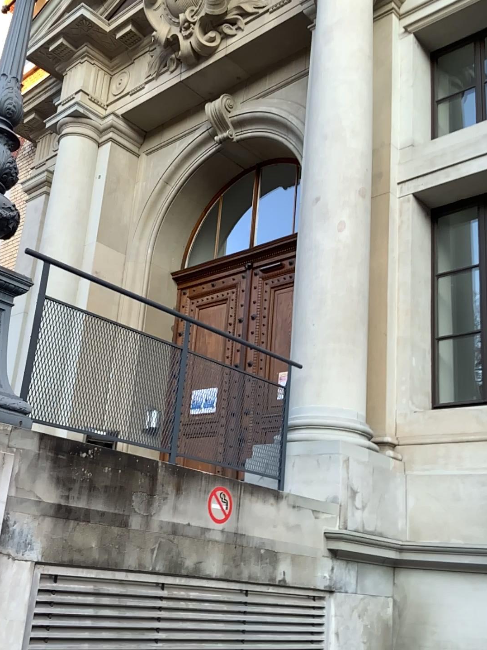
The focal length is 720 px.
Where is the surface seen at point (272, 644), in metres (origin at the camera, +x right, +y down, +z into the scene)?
(0.17, 1.85, 4.15)

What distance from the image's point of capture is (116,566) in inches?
134

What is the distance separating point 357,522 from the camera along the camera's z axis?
501 cm

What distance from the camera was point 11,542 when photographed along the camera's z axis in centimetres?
297

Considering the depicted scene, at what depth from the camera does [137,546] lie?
351 cm

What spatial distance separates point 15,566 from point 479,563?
10.2ft

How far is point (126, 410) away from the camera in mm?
4161

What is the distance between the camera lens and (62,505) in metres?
3.19

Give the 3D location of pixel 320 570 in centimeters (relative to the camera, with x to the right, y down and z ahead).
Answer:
(49, 155, 456)

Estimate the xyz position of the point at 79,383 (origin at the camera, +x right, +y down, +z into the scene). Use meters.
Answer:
(-0.89, 0.32, 3.88)

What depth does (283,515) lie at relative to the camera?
171 inches

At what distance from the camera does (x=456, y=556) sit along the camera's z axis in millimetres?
4834

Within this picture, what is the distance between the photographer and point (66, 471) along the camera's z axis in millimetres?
3220
